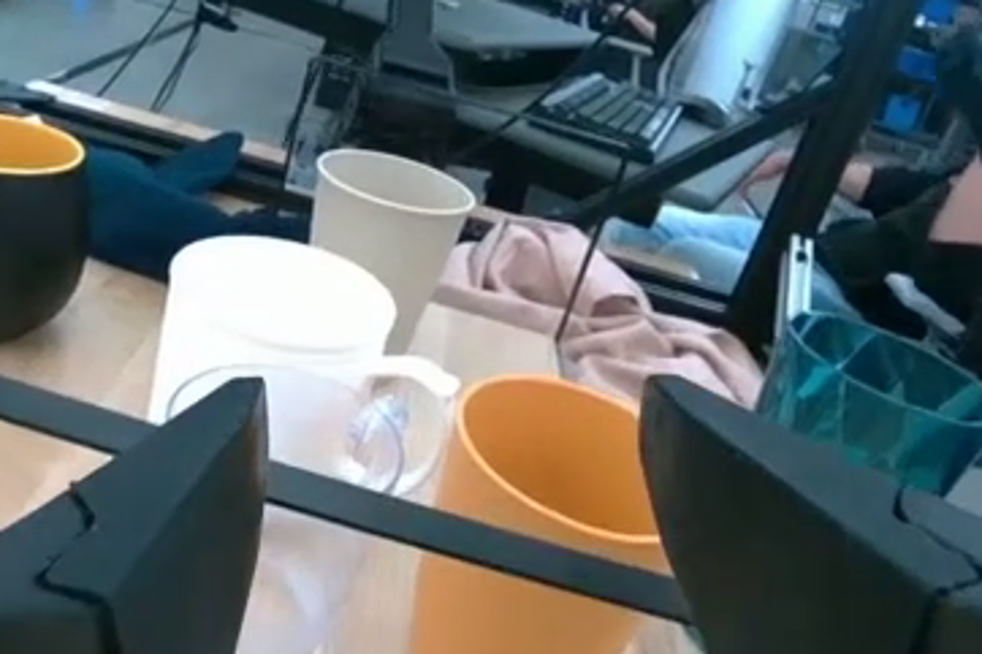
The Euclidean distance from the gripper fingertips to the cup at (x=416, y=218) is 29.8 centimeters.
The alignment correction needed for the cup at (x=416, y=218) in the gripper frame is 0.6 centimeters to the right and 6.1 centimeters down.
